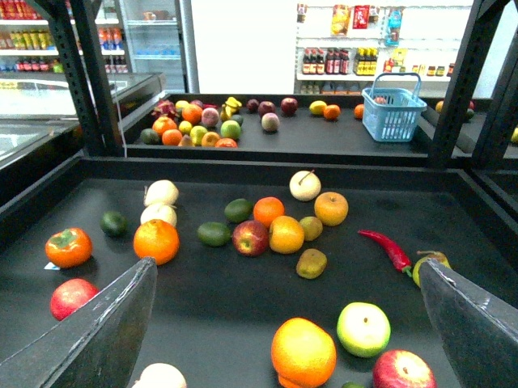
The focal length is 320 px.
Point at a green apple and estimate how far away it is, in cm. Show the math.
Position in the image: (364, 327)
Opposite edges: (336, 325), (390, 334)
Span in the image = √((390 − 336)² + (334 − 325)²) = 55 px
Physical span ≈ 8.4 cm
Depth = focal length × physical span ÷ span in the image = 320 × 8.4 ÷ 55 = 48.9 cm
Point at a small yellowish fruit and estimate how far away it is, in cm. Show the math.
Position in the image: (309, 227)
Opposite edges: (308, 216), (315, 239)
Span in the image = √((315 − 308)² + (239 − 216)²) = 24 px
Physical span ≈ 6.0 cm
Depth = focal length × physical span ÷ span in the image = 320 × 6.0 ÷ 24 = 80.0 cm
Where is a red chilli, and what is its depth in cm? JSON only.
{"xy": [387, 247], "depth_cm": 73.7}
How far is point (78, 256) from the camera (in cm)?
69.1
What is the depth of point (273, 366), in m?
0.476
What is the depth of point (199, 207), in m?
0.918
